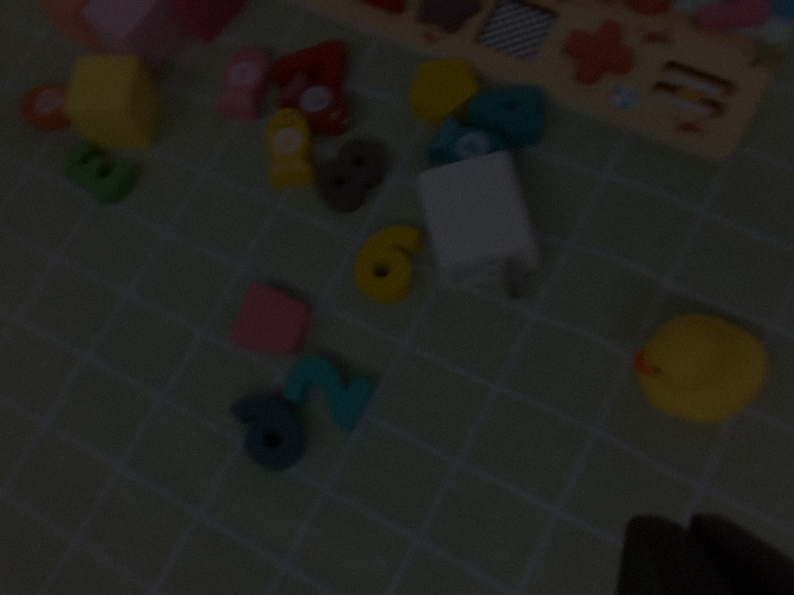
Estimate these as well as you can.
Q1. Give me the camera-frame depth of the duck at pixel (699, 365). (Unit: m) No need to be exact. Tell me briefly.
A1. 0.35 m from the camera.

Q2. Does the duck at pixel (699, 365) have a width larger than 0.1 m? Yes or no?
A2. no

